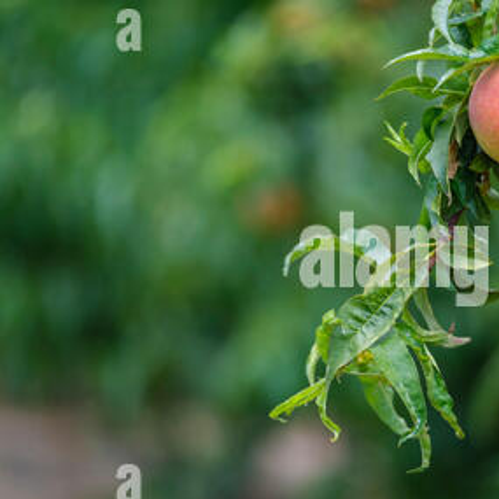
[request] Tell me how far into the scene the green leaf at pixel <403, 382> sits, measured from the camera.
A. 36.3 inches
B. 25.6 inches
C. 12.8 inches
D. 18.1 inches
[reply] A
